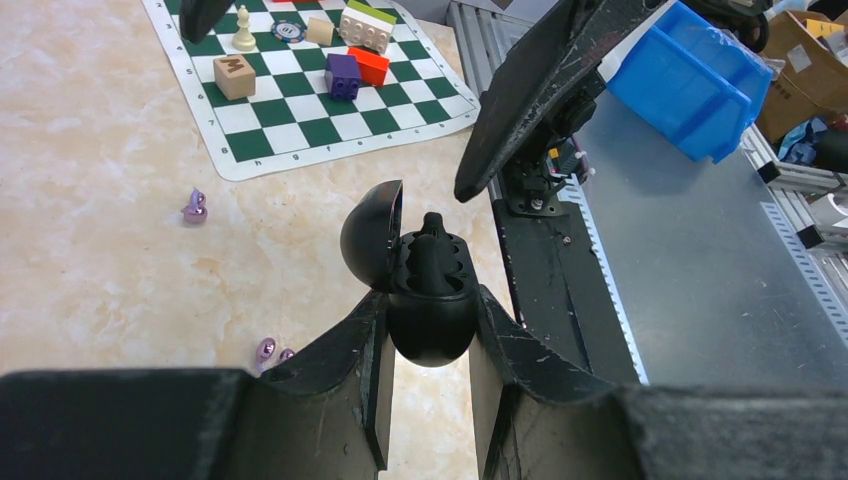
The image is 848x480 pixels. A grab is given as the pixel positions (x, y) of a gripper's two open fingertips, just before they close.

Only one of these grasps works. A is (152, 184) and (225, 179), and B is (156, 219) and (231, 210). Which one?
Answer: B

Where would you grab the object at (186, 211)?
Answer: [[196, 178], [199, 240]]

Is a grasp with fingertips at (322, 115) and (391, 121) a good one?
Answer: No

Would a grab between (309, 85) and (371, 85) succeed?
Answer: Yes

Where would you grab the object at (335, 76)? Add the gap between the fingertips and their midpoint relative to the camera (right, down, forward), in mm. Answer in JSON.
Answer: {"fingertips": [[316, 81], [363, 84]], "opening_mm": 54, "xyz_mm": [-105, -182, 501]}

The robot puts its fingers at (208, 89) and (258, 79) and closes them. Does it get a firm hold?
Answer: Yes

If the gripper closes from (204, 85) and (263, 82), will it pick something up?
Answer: Yes

